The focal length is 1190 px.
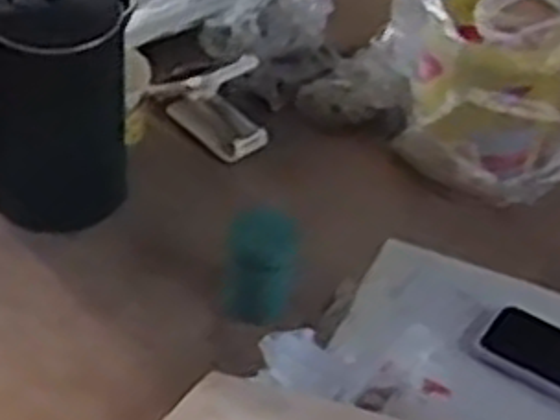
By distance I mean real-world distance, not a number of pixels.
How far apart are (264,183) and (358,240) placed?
11.5cm

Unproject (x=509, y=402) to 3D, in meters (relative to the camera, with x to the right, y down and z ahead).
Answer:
(0.196, 0.166, 1.046)

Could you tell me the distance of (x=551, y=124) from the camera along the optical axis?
1.22 m

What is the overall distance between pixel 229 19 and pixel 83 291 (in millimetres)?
403

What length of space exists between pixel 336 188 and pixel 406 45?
0.18 meters

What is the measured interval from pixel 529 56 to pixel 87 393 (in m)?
0.53

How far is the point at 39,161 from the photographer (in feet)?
3.85

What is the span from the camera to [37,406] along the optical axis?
1.03 meters

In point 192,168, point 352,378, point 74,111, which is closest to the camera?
point 352,378

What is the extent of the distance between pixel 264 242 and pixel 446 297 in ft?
0.60

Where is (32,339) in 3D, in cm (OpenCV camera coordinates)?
(-23.3, 12.2, 109.8)

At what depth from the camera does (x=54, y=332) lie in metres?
1.11

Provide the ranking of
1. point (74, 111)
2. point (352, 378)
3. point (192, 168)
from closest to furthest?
point (352, 378) → point (74, 111) → point (192, 168)

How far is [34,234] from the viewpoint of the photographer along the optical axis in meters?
1.20

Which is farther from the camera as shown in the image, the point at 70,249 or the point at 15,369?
the point at 70,249

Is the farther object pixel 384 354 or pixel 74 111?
pixel 74 111

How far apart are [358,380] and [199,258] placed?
0.25 metres

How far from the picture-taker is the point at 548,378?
1.08 meters

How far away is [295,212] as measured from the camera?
4.034 ft

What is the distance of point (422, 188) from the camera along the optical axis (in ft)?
4.15

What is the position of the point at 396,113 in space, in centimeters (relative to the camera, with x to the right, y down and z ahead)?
(13.1, -10.9, 137.5)

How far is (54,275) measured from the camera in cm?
117.3

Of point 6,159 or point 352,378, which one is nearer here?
point 352,378
